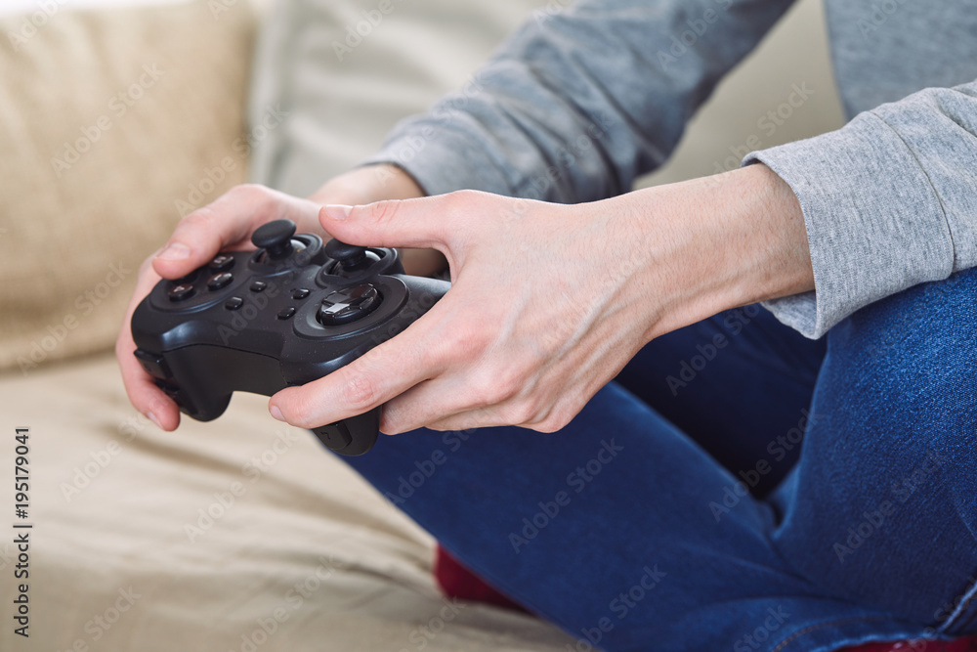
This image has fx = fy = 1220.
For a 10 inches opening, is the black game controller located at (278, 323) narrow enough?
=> yes
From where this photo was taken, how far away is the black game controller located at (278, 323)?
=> The black game controller located at (278, 323) sits 19.7 inches from the camera.
